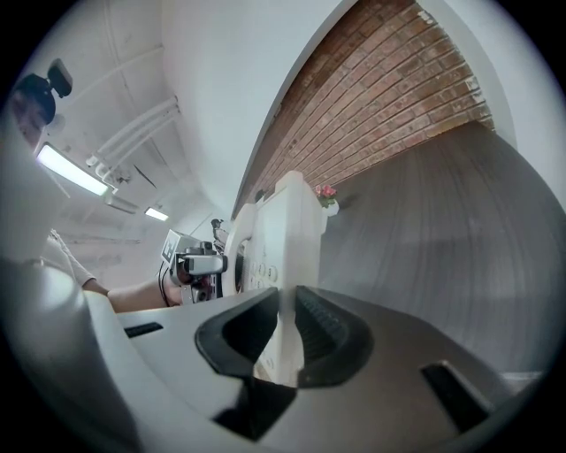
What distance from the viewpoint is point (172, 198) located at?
3280 mm

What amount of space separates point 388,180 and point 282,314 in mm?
618

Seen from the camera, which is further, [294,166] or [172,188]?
[172,188]

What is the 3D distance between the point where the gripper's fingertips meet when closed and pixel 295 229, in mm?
50

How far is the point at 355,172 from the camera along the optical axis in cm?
80.4

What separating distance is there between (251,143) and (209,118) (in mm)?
610

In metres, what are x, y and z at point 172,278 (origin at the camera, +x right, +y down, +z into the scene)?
(-0.203, 0.099, 0.181)

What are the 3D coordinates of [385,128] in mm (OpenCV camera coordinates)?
(493, -473, 500)

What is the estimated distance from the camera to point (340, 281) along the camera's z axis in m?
0.33

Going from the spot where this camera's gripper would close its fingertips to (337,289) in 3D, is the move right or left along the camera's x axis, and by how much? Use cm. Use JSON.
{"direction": "right", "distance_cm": 13.9}

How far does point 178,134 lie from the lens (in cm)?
173.6

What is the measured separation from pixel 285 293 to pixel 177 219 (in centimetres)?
537.0

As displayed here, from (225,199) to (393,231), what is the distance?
316.6 cm

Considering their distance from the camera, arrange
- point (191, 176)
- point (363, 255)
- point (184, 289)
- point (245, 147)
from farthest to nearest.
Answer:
point (191, 176), point (245, 147), point (363, 255), point (184, 289)

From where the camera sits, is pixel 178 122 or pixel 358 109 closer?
pixel 358 109

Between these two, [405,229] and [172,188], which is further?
[172,188]

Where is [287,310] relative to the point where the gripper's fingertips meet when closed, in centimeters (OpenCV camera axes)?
(0.7, 2.7, 0.0)

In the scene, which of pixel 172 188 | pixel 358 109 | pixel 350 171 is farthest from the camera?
pixel 172 188

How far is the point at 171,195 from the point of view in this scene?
10.158 feet

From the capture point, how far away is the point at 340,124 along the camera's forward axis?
63.0 centimetres

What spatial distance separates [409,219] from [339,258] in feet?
0.77

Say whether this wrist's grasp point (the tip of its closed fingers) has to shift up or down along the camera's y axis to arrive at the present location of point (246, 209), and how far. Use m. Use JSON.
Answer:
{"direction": "up", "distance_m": 0.072}

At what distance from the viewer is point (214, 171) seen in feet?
6.49

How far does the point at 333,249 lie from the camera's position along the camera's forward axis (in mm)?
455

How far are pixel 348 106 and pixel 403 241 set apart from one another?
2.316 feet

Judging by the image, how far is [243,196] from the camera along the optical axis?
2468mm

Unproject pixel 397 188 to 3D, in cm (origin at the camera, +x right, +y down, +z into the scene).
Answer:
(39.9, -12.1, 39.6)
